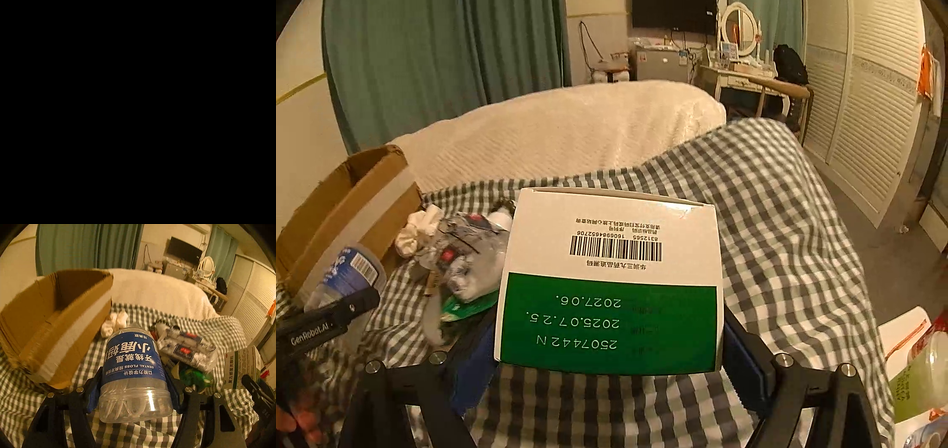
Tell me how far into the scene the crumpled white tissue @ (114, 323) sits, measured from the camera.
About 0.258 m.
Tell me how far into the scene the open cardboard box @ (51, 320) sits, measured from the camera.
About 0.269 m.
Tell me how far into the scene the green packet @ (193, 375) sits, measured from the camera.
About 0.158 m.
Tell me how far into the scene the flower-print tissue pack @ (186, 349) sits, measured from the camera.
About 0.176 m.
Tell me how far into the scene the spot at (214, 358) sits, measured from the camera.
About 0.155 m.
